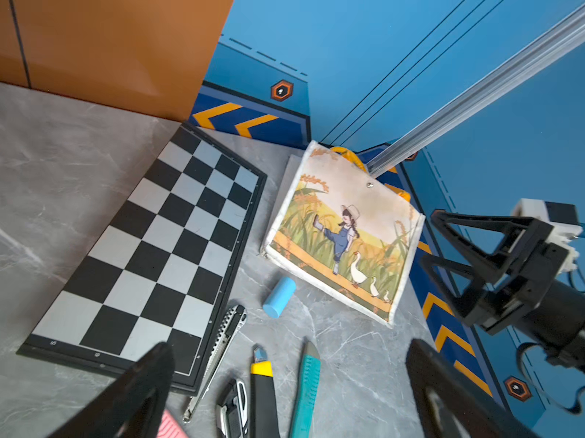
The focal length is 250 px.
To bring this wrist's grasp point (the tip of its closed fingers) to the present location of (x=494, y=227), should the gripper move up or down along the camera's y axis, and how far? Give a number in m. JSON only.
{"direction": "up", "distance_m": 0.041}

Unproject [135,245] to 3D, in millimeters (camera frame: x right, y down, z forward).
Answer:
(-178, 28, 280)

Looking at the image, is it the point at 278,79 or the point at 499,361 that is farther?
the point at 499,361

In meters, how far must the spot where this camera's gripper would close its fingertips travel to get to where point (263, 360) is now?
0.286

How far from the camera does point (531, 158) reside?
538mm

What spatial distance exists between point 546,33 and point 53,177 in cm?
88.3

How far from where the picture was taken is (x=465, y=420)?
0.071 meters

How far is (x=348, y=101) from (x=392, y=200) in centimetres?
22.0

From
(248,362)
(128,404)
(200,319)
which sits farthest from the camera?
(248,362)

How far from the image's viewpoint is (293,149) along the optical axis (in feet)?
1.908

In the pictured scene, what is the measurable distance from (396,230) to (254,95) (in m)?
0.391

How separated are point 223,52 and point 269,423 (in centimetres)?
47.7

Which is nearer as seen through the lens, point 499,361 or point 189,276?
point 189,276

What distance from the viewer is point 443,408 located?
82 millimetres

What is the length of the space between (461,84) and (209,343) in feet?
2.351

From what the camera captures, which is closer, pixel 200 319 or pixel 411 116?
pixel 200 319

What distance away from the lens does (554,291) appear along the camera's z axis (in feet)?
0.695

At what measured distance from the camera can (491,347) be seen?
596 mm

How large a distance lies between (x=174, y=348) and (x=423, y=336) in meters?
0.579

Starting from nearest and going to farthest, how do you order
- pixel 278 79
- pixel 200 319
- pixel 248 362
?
pixel 200 319, pixel 248 362, pixel 278 79

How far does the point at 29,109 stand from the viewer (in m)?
0.297

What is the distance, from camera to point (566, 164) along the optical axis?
1.637 feet

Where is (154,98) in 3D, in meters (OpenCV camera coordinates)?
(-0.219, -0.180, 0.389)

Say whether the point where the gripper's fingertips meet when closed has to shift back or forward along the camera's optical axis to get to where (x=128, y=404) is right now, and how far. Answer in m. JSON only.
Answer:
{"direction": "back", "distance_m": 0.026}

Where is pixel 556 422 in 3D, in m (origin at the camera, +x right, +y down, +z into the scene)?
(0.551, 0.398, 0.514)

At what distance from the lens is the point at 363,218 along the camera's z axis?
1.696 ft

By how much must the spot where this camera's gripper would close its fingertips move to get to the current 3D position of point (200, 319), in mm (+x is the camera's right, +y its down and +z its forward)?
(-109, 62, 196)
